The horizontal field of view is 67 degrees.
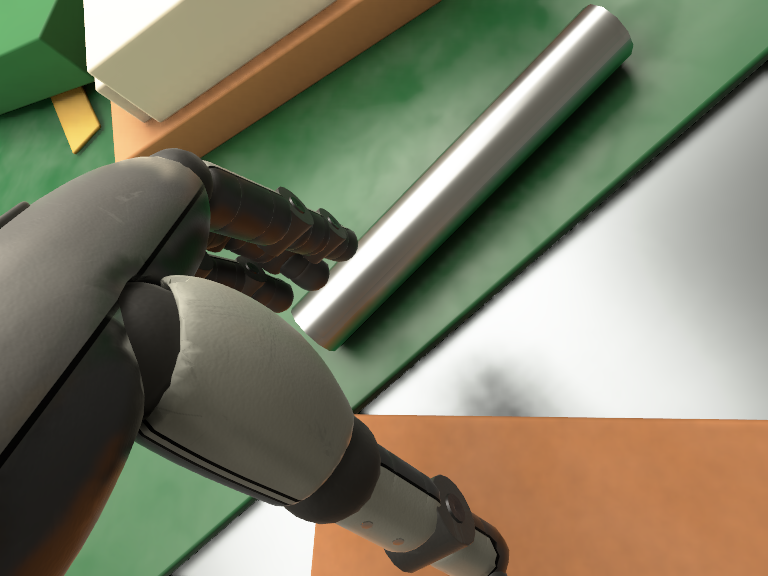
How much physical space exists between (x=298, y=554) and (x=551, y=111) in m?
0.219

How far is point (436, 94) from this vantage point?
0.953 ft

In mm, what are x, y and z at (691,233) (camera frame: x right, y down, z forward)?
(119, -21, 222)

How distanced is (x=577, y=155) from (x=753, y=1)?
3.53 inches

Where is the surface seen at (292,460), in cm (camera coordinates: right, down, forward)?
(-1.3, 2.5, 8.3)

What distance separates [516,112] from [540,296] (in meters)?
0.076

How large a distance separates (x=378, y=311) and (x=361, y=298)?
0.022 metres

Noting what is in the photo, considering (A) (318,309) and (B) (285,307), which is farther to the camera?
(A) (318,309)

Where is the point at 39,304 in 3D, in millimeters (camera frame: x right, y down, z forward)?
(-38, 2, 63)

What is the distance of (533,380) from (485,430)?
0.036 metres

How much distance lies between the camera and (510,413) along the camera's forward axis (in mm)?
232

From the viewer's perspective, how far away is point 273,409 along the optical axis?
7.9 cm

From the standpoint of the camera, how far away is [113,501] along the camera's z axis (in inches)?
12.01

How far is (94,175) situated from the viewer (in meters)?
0.092

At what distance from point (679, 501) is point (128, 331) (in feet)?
0.561

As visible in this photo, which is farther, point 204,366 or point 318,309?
point 318,309

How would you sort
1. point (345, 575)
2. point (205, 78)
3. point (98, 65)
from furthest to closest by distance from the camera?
point (205, 78), point (98, 65), point (345, 575)

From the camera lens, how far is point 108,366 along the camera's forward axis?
0.065 metres

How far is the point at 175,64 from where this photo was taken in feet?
1.005

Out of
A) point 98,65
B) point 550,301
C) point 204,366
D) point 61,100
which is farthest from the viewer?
point 61,100

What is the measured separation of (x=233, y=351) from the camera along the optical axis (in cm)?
7.6

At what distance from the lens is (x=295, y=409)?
0.082 m
